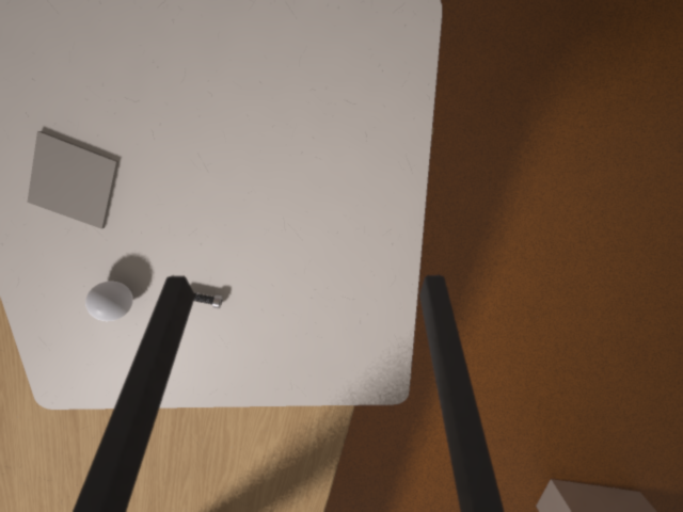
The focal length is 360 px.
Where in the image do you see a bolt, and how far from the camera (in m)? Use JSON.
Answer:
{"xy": [209, 300], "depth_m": 0.318}

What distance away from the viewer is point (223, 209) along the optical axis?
301 mm

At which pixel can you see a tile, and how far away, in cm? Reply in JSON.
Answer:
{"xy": [72, 180], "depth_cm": 28.6}

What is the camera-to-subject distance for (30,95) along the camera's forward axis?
0.269 metres

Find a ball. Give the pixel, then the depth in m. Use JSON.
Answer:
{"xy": [109, 301], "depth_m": 0.293}

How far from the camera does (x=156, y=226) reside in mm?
304

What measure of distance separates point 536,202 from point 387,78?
38.20 inches

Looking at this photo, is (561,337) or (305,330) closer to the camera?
(305,330)

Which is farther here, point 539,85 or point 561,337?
point 561,337

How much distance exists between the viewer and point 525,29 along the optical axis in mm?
924

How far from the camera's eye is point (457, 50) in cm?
93.5

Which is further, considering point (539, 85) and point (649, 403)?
point (649, 403)

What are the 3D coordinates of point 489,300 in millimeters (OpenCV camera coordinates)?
(483, 145, 1178)

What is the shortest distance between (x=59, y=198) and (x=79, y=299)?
0.092 m

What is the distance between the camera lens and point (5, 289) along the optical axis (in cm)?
31.9

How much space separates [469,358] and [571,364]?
37.0 cm

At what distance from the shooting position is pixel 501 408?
4.352 ft

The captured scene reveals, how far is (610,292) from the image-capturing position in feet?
3.881

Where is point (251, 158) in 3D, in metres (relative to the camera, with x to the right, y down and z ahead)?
(-0.072, -0.078, 0.289)

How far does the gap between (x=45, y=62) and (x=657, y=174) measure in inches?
55.02
